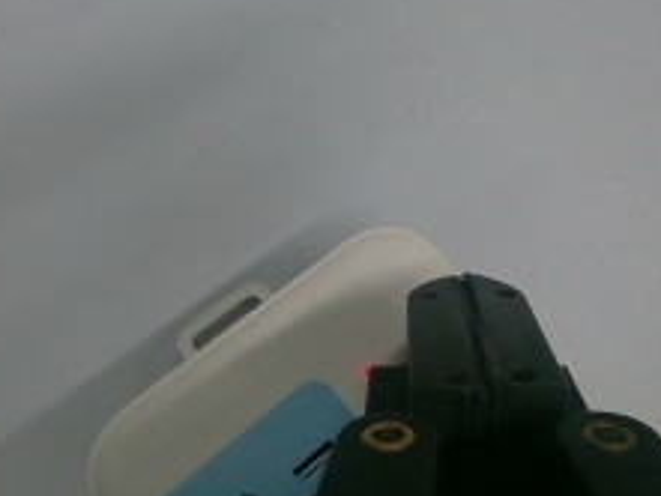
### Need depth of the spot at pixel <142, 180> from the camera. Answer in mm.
Roughly 146 mm from the viewpoint.

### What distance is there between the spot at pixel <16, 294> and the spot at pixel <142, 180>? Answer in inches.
Roughly 1.3 in.

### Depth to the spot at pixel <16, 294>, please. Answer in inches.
Around 5.4 in.

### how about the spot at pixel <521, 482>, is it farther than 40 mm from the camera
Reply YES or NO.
YES

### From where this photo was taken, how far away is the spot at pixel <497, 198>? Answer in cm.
I'd say 15.4 cm.

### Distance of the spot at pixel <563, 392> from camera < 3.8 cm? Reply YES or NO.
NO

